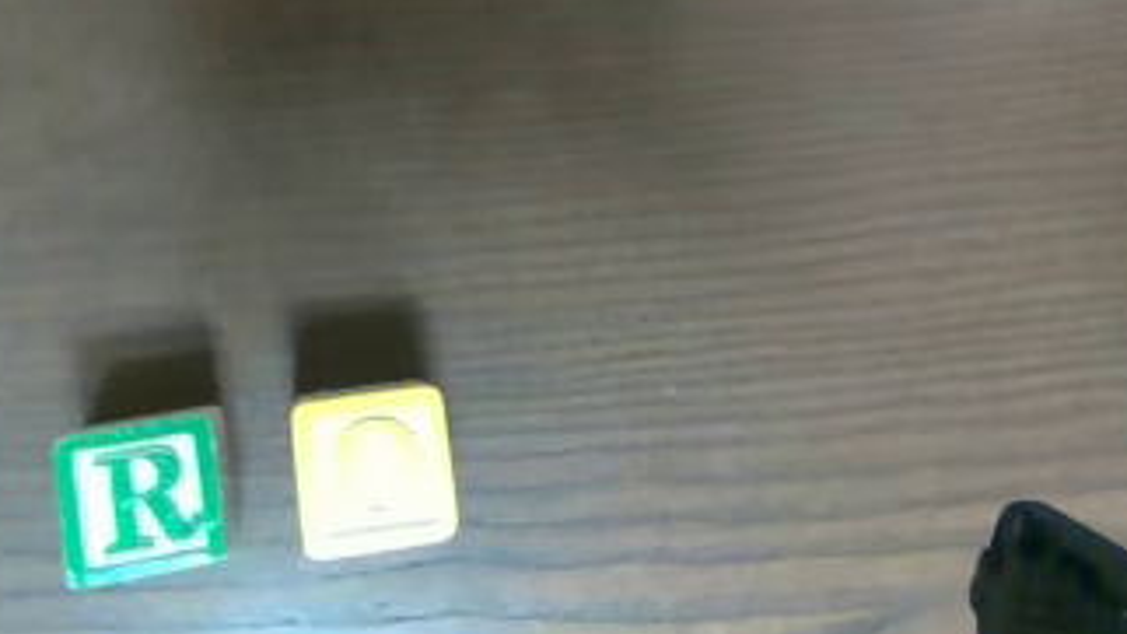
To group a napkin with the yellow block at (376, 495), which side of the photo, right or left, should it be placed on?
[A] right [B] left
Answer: [B] left
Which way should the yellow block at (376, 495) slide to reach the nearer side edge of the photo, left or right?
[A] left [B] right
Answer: [A] left
